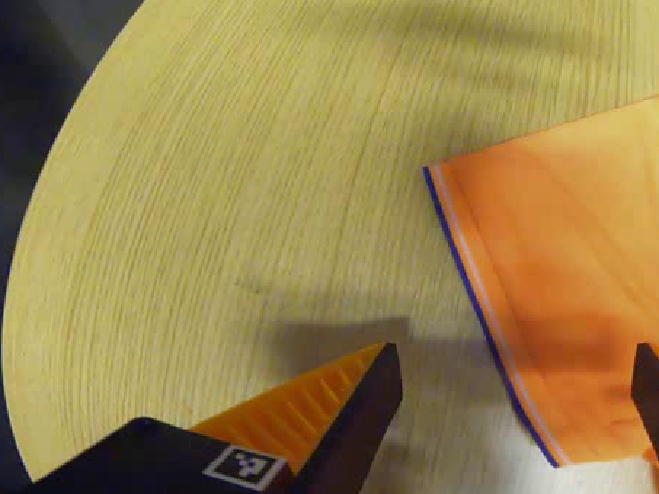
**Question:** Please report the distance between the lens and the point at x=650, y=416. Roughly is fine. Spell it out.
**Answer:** Eleven centimetres

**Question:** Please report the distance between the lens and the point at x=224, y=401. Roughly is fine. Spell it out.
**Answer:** Twenty-one centimetres

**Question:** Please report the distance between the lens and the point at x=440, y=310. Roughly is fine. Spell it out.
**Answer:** Twenty centimetres

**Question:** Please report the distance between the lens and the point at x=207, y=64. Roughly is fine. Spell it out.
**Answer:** Twenty-five centimetres

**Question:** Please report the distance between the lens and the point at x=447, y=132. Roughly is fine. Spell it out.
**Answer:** Twenty-one centimetres

